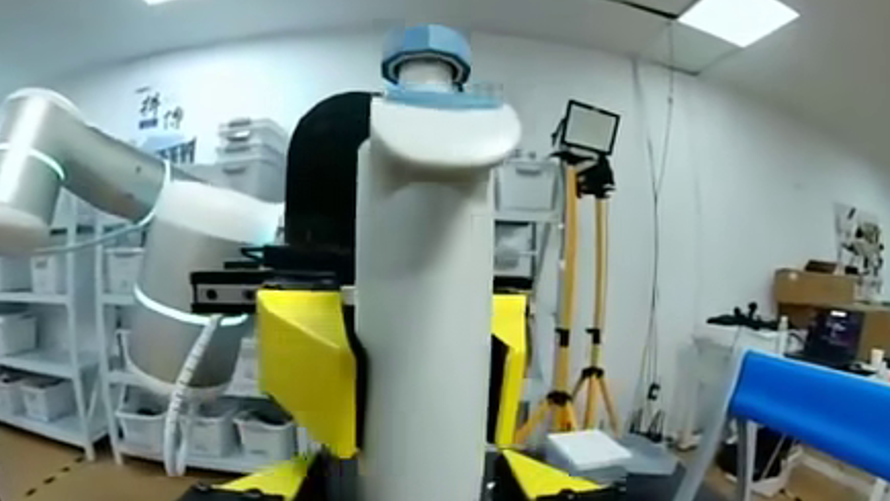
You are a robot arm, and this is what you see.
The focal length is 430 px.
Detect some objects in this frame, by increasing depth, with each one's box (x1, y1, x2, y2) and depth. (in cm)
white storage bin: [31, 256, 68, 294]; 179.5 cm
white storage bin: [115, 386, 166, 454]; 182.3 cm
white storage bin: [217, 119, 288, 157]; 182.3 cm
white storage shelf: [96, 119, 286, 472]; 182.8 cm
white storage bin: [213, 151, 286, 202]; 184.2 cm
white storage bin: [104, 247, 141, 294]; 184.5 cm
white storage bin: [495, 157, 557, 213]; 187.6 cm
white storage bin: [227, 335, 262, 397]; 189.2 cm
white storage bin: [188, 401, 237, 458]; 191.7 cm
white storage bin: [235, 407, 297, 462]; 192.1 cm
yellow tripod: [514, 157, 620, 446]; 196.5 cm

